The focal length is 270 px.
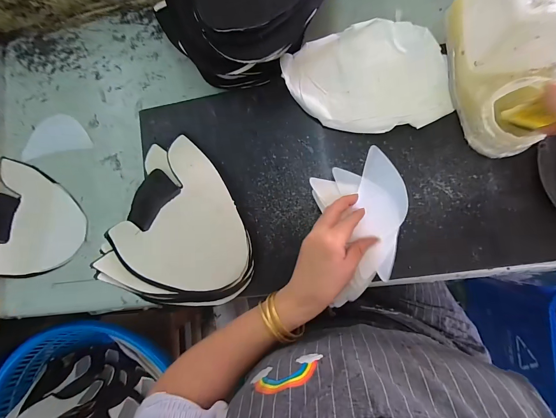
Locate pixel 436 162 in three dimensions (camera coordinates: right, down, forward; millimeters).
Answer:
(205, -61, 356)

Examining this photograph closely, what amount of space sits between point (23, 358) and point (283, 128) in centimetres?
82.8

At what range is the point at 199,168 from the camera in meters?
0.392

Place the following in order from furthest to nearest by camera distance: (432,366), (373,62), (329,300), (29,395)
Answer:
(29,395) → (373,62) → (329,300) → (432,366)

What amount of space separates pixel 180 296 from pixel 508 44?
47.4cm

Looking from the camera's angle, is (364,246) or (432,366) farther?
(364,246)

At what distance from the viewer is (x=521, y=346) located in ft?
2.370

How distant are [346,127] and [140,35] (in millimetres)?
408

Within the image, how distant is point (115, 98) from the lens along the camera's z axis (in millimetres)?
480

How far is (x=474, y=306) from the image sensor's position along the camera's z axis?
3.180 ft

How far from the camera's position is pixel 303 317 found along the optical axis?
0.960 ft

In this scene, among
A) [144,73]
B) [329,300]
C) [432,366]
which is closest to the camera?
[432,366]

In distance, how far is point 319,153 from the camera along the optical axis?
14.91 inches

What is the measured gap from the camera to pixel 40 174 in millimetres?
500

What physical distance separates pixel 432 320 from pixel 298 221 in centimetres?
25.8

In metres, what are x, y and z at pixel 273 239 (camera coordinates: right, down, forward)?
(-0.006, 0.042, 0.380)

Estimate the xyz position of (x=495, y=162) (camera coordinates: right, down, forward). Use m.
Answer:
(0.270, -0.058, 0.342)

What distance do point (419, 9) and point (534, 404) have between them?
1.599ft

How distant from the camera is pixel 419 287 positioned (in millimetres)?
430

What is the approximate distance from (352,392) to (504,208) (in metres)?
0.301

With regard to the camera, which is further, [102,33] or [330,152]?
[102,33]

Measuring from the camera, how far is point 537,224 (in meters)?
0.332

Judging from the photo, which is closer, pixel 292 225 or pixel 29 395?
pixel 292 225
